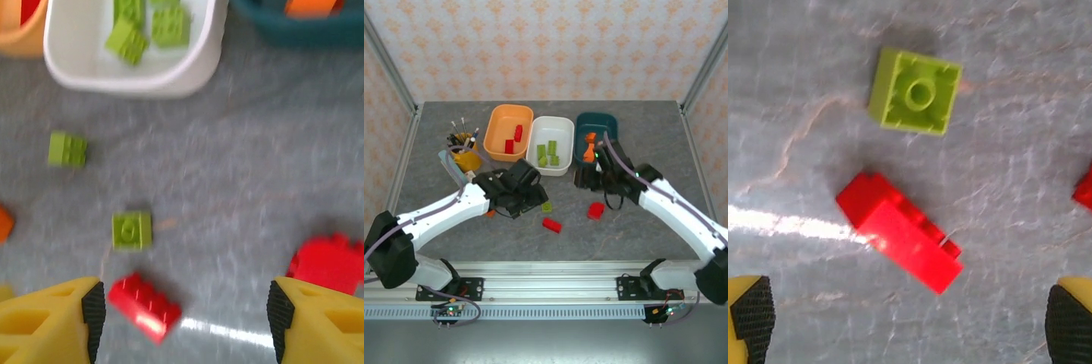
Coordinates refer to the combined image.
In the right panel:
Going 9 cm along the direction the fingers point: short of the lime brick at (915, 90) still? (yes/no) yes
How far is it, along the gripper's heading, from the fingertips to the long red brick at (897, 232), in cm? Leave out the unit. 8.4
